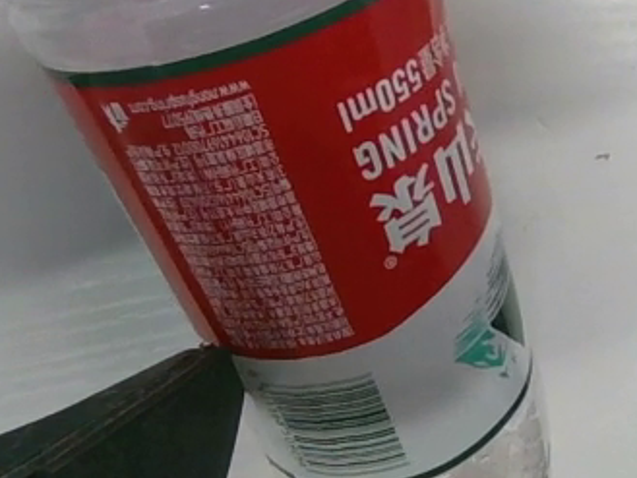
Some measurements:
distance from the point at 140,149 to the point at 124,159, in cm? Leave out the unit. 0.4
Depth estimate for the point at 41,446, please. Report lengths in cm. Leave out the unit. 10.4
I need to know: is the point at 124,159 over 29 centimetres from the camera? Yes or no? no
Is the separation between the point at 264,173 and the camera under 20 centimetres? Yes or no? yes
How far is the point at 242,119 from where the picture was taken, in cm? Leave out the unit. 11.9
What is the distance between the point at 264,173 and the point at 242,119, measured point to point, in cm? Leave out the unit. 0.9
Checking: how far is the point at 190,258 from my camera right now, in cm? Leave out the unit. 13.8
